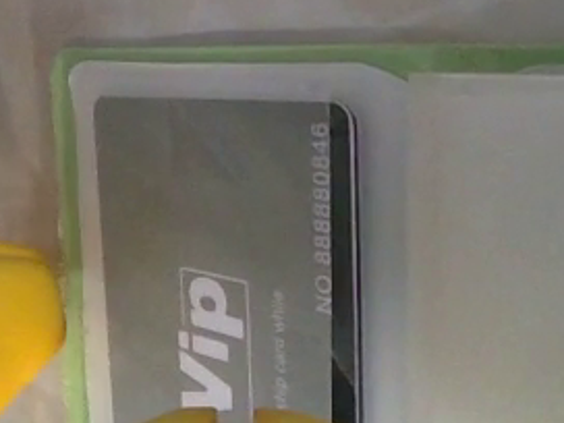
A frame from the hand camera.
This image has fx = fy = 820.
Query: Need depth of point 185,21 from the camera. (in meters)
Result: 0.134 meters
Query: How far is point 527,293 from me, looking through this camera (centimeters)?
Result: 9.8 centimeters
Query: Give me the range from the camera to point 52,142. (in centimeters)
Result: 16.0 centimeters
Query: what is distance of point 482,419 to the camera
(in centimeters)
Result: 10.4 centimeters
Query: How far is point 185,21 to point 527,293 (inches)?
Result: 2.8 inches
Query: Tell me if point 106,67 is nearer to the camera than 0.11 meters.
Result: no
